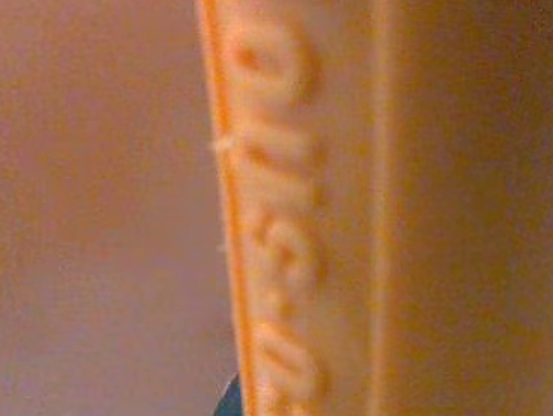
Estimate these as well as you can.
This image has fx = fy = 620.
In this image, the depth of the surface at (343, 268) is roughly 0.056 m.
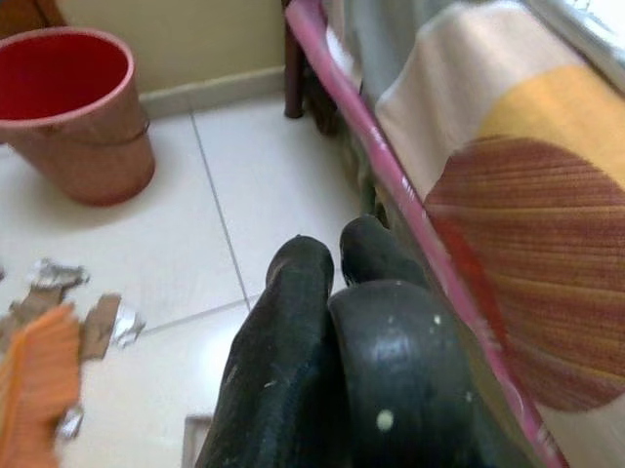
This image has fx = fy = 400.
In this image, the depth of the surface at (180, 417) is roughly 0.705 m.
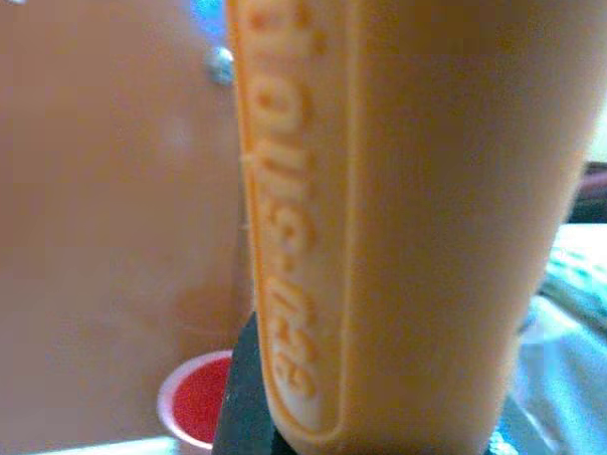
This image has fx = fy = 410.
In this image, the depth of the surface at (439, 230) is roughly 0.048 m.
